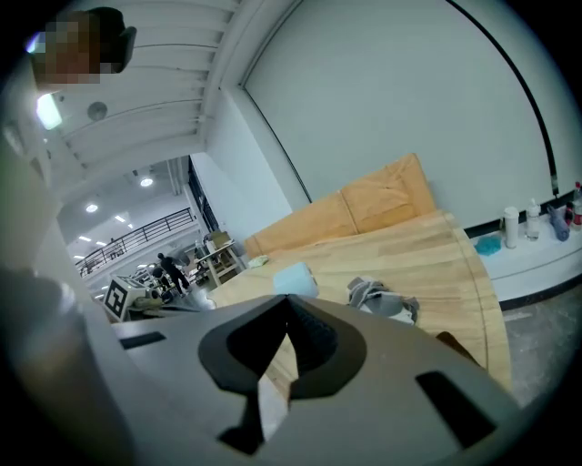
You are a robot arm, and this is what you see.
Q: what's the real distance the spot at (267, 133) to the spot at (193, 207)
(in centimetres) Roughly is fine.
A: about 591 cm
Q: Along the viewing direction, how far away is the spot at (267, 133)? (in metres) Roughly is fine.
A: about 1.15 m
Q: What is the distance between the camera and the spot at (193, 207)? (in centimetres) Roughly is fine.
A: about 540 cm
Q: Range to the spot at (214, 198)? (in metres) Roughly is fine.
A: about 2.48 m
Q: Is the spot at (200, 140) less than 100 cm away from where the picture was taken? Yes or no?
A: no
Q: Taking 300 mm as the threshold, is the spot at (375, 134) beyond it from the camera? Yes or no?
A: yes
